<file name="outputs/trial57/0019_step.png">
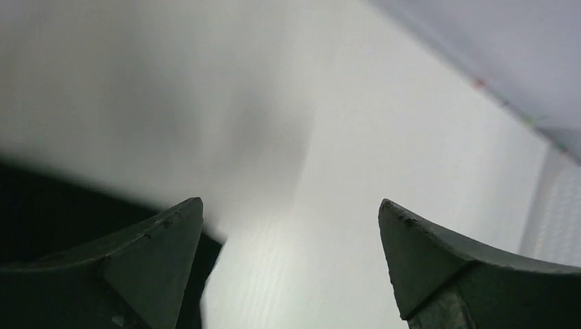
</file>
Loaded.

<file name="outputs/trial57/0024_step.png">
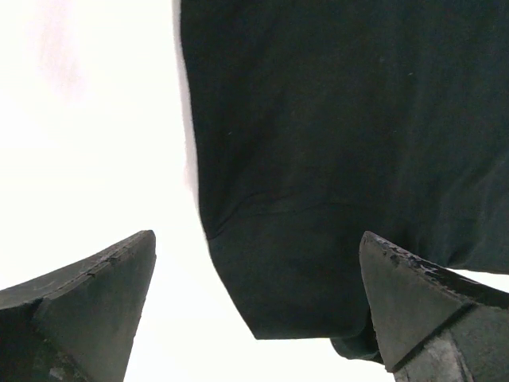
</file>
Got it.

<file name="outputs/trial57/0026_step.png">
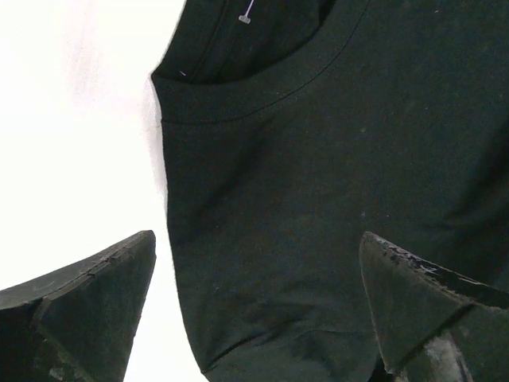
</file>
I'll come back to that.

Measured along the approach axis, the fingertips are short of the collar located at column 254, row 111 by 6.9 cm.
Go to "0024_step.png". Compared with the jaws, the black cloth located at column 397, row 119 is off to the right.
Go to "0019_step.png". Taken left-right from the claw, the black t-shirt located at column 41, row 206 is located 11.9 cm to the left.
